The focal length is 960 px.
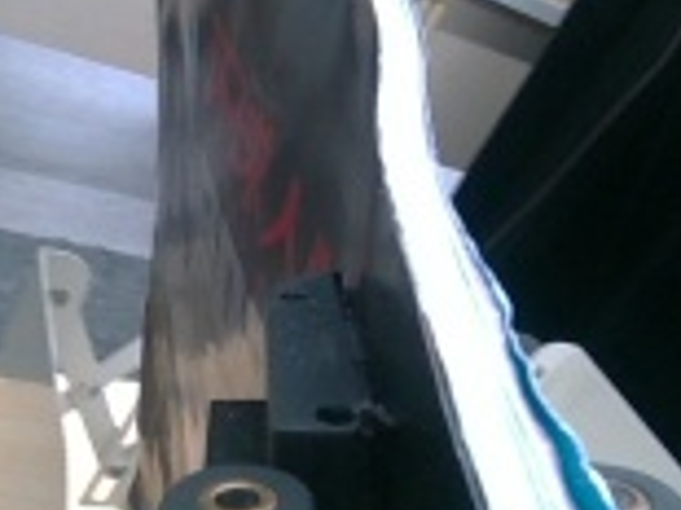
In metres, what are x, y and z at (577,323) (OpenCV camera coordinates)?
(0.437, 0.129, 1.815)

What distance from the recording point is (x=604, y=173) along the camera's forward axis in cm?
163.6

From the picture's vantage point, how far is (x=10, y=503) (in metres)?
0.33

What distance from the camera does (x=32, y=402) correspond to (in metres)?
0.33

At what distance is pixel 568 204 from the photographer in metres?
1.66

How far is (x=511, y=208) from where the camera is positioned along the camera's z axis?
1.71m

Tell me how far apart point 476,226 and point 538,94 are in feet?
0.83

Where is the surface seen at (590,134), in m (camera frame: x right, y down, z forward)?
(0.404, -0.196, 1.604)

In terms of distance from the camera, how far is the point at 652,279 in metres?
1.67

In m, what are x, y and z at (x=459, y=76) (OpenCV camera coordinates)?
(0.224, -0.343, 1.887)

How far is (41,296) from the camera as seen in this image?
339 mm

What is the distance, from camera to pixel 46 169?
1860mm

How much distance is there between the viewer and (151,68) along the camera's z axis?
1625mm

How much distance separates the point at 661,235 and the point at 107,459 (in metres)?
1.40
